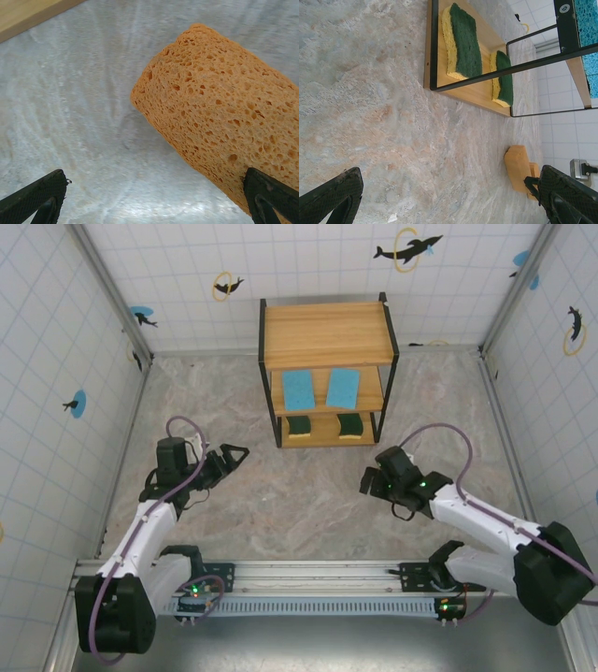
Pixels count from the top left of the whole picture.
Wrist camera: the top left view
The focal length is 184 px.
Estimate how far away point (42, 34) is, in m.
0.178
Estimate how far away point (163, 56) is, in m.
0.105
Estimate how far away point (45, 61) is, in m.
0.177
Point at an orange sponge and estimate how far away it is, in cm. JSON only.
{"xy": [219, 126], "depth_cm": 8.9}
